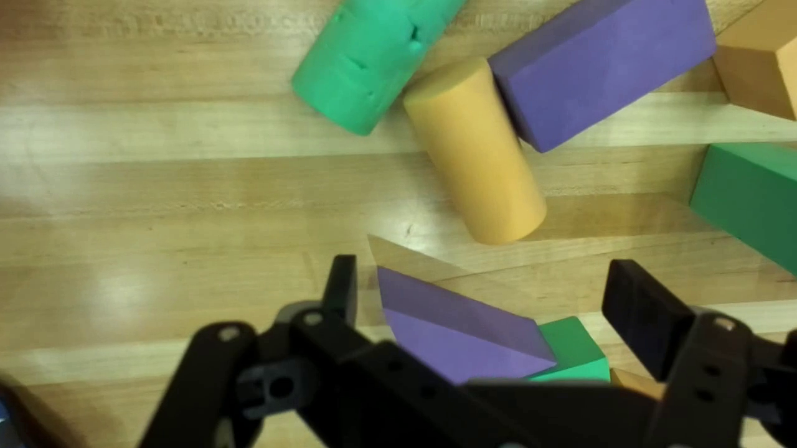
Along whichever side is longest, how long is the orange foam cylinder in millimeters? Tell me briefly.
About 80mm, I think.

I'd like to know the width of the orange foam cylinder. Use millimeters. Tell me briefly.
35mm

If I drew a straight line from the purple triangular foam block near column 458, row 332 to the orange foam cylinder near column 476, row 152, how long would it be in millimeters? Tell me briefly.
Around 95mm.

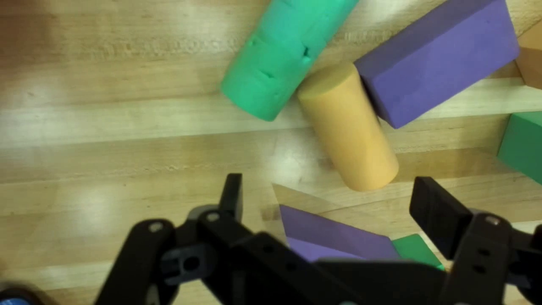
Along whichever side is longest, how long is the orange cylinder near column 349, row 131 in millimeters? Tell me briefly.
About 80mm, I think.

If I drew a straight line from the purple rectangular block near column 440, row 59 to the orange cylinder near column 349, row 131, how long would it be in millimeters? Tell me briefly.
Around 58mm.

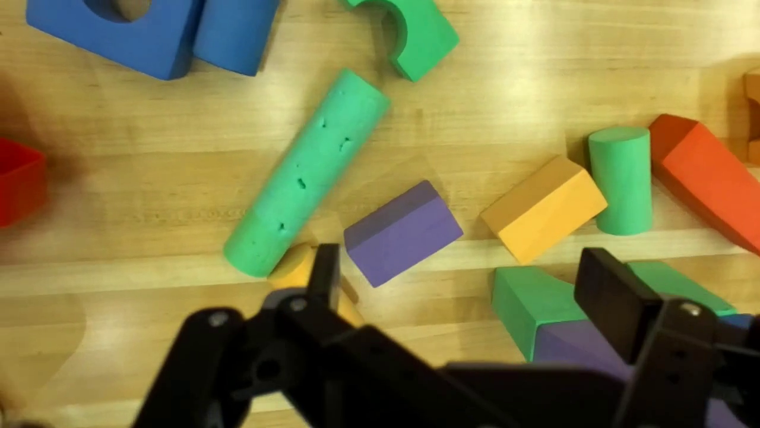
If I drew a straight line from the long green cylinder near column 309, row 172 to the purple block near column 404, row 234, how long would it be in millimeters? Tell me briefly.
Around 75mm.

